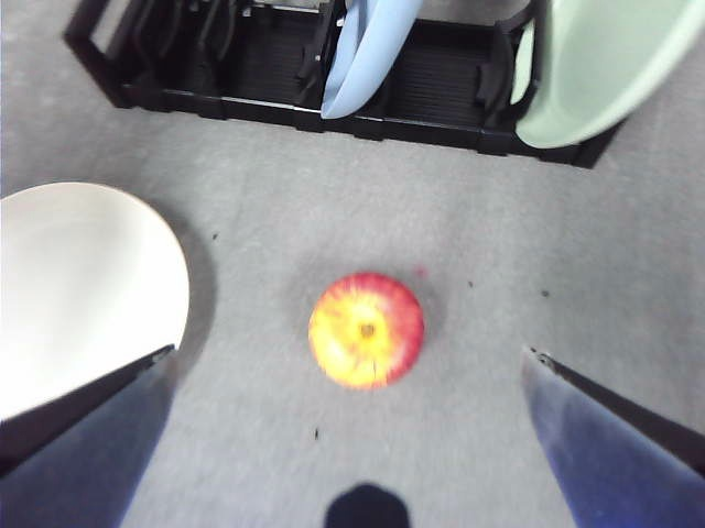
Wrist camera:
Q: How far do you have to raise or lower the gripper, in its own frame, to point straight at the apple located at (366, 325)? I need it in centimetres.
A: 6.8 down
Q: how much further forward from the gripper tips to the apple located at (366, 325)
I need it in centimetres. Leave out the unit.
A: 14.4
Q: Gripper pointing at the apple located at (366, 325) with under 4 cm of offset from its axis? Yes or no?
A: No.
